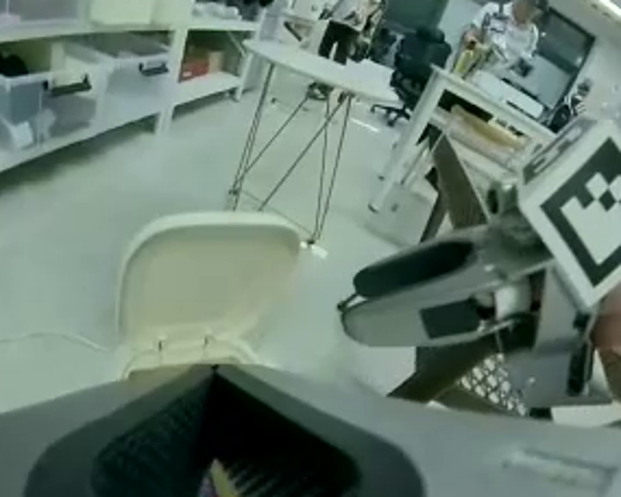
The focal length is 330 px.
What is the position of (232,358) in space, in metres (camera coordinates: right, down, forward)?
(-0.104, 0.158, 0.452)

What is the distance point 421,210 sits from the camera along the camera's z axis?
7.019 ft

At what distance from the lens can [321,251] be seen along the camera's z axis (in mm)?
1395

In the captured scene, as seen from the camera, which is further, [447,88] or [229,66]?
[229,66]

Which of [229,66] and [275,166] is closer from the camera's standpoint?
[275,166]

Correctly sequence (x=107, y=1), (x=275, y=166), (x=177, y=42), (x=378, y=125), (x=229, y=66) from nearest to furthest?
(x=107, y=1), (x=177, y=42), (x=275, y=166), (x=229, y=66), (x=378, y=125)

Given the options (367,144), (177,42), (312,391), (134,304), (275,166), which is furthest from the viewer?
(367,144)

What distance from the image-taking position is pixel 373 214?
1.82m

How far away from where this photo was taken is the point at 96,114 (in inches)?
38.36

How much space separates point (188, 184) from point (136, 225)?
1.216 feet

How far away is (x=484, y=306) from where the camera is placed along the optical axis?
0.647ft

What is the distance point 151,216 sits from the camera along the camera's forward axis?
1.10m

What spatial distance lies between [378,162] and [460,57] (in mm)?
1004

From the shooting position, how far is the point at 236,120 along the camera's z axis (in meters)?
2.04

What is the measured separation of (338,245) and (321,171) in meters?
0.65

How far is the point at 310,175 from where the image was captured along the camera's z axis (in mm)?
1854

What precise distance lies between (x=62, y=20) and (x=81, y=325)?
36.11 inches

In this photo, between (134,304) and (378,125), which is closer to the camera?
(134,304)

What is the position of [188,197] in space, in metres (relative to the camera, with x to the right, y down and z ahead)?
(-0.493, -0.207, 1.271)

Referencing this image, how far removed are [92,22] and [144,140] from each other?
72.9 cm

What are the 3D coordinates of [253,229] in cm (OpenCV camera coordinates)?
(-5.1, -1.7, 30.0)

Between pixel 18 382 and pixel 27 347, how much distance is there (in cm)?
9.4

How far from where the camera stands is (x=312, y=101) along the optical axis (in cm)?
311.8
